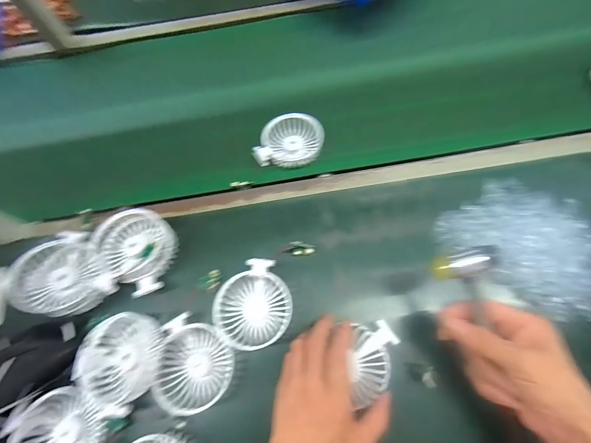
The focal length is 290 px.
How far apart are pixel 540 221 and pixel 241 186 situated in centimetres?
41.6

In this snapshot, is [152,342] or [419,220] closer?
[152,342]

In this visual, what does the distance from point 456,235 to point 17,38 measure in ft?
3.032

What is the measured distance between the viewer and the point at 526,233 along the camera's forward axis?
1.221 feet

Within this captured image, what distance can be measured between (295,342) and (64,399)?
0.282m

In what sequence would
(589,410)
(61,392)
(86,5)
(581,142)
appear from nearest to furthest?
1. (589,410)
2. (61,392)
3. (581,142)
4. (86,5)

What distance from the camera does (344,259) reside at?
1.287 ft

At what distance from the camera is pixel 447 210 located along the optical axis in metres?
0.399

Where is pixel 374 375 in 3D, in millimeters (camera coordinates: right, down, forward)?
(84, 164, 303)

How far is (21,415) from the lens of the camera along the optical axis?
310 millimetres

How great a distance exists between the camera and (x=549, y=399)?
0.740 ft

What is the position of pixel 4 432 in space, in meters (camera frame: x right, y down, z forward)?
(-0.307, 0.222, 0.301)

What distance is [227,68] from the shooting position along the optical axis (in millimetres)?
753

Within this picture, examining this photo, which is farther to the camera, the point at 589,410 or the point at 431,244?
the point at 431,244

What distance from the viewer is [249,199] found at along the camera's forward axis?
438 mm

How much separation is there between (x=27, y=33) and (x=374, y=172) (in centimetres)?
77.7

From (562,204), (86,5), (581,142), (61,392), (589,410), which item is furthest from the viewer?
(86,5)

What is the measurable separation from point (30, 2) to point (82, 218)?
44.7 cm

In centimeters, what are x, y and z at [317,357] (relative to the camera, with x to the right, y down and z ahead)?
(2.2, 13.6, 28.6)

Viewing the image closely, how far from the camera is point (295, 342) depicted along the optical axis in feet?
1.006

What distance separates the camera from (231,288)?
373 millimetres

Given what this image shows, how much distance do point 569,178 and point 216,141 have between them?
67.9 centimetres

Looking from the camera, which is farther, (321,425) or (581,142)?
(581,142)
